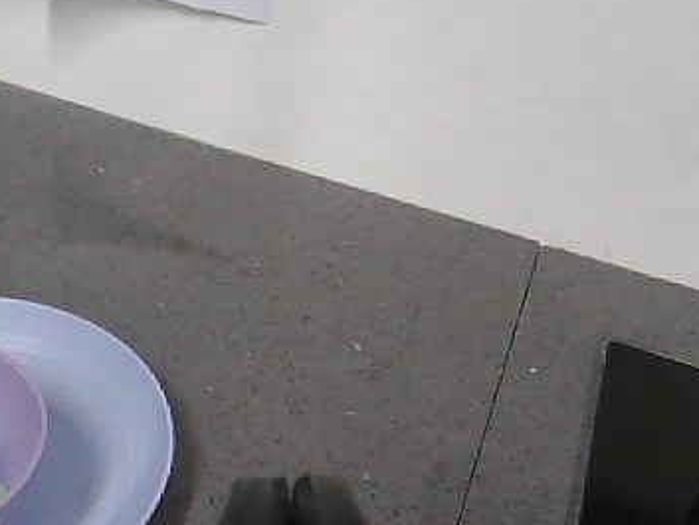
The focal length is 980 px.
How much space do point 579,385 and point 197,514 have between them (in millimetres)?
253

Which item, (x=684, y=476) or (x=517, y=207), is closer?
(x=684, y=476)

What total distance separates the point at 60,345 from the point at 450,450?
8.80 inches

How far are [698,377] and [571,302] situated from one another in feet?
0.313

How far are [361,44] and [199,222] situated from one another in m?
0.169

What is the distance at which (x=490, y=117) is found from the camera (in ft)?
2.273

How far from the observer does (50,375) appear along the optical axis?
52.6 cm

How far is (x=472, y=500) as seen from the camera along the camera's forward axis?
514mm

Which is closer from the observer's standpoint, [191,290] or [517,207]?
[191,290]

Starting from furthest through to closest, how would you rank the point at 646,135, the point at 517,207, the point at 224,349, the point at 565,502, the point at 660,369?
the point at 517,207, the point at 646,135, the point at 660,369, the point at 224,349, the point at 565,502

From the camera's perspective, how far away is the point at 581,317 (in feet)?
2.164

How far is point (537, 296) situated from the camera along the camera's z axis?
0.674 m

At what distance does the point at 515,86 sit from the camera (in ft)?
2.217

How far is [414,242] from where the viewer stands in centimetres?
70.7

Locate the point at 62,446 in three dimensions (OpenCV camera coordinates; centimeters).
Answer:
(-14.7, 9.5, 49.4)

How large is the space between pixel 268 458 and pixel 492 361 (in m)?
0.167

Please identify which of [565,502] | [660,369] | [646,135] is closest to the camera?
[565,502]

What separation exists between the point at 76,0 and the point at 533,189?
14.60 inches

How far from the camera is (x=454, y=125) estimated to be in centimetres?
70.4

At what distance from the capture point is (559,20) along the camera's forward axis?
0.644 m

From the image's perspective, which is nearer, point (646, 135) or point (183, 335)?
point (183, 335)

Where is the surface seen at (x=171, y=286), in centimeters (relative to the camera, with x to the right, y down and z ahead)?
(-11.4, 1.5, 62.3)

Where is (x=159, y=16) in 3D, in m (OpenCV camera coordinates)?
(-0.141, -0.183, 0.732)
